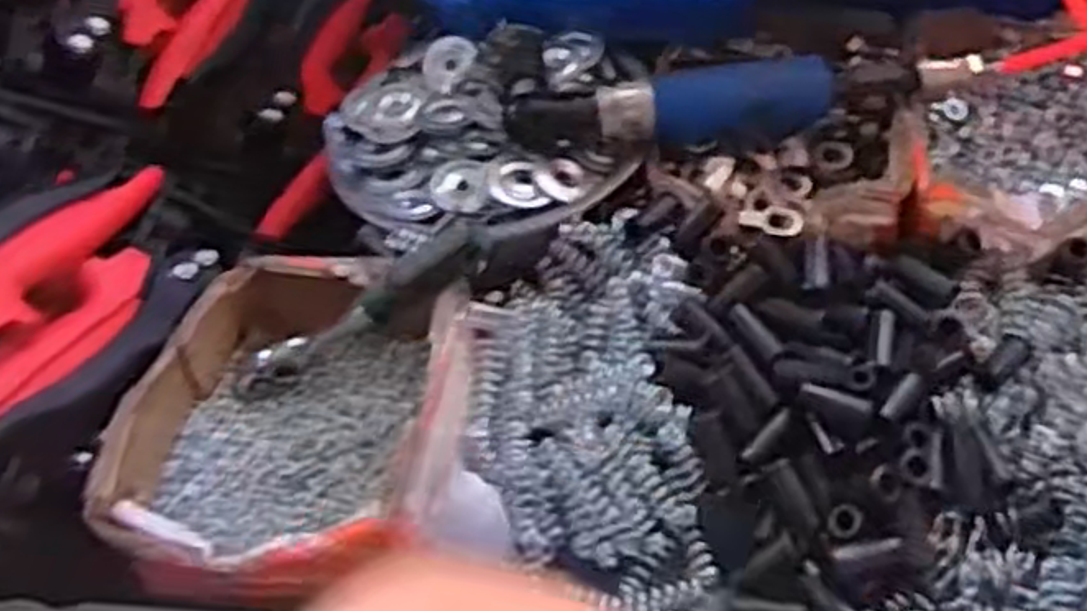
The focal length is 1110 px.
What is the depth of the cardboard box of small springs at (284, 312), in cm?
52.0
